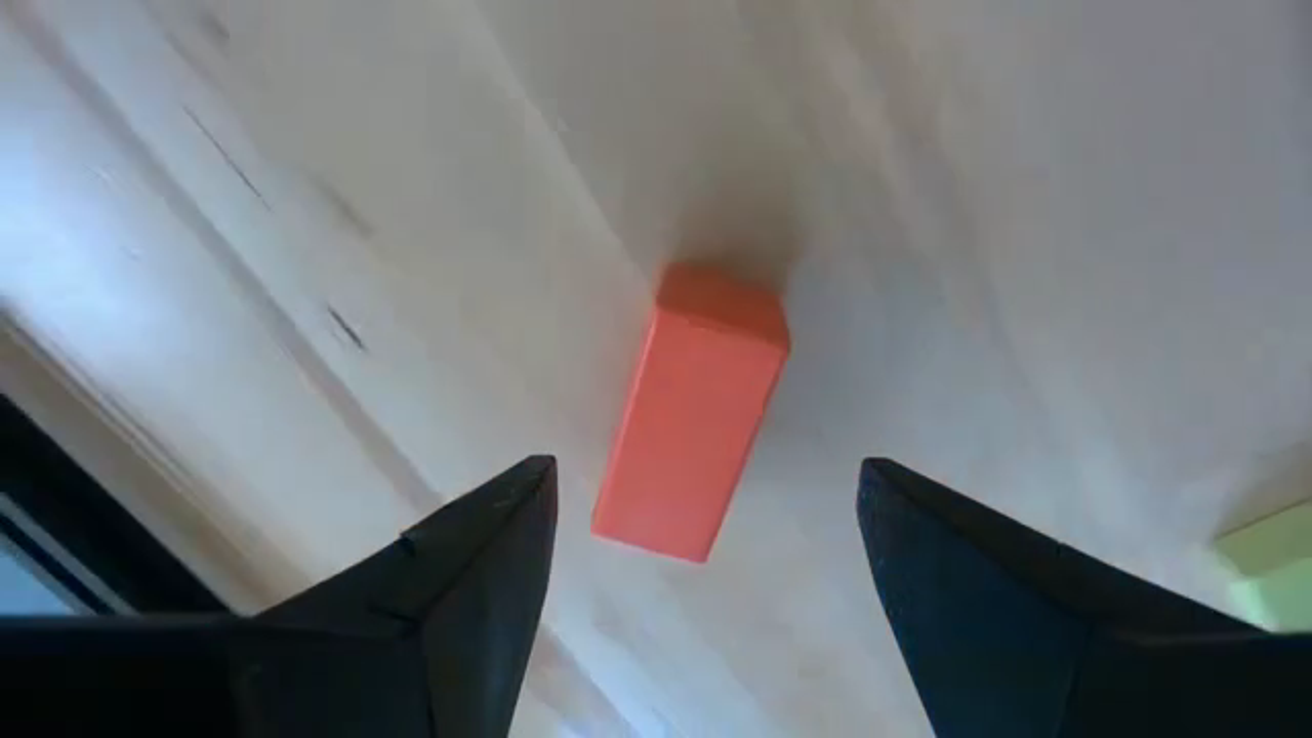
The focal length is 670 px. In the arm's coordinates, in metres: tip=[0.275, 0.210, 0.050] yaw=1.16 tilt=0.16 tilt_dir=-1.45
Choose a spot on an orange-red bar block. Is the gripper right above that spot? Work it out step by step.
Orange-red bar block: at (693, 411)
Spot straight below the gripper: (730, 399)
Offset right in the image: about -0.008 m
Offset up in the image: about -0.004 m
Image right, in the arm's axes = (cos(yaw), sin(yaw)) = (cos(1.16), sin(1.16)) = (0.399, 0.917)
Image up, in the arm's axes = (-sin(yaw), cos(yaw)) = (-0.917, 0.399)
Move = offset right * image right + offset up * image up = -0.008 * (0.399, 0.917) + (-0.004) * (-0.917, 0.399) = (0.000, -0.009) m
Target = tip + move = (0.275, 0.210) + (0.000, -0.009) = (0.275, 0.201) m
Length of the move = sqrt(0.000^2 + (-0.009)^2) = 0.009 m
Lined up (within 0.02 m)? 0.009 < 0.02, so yes
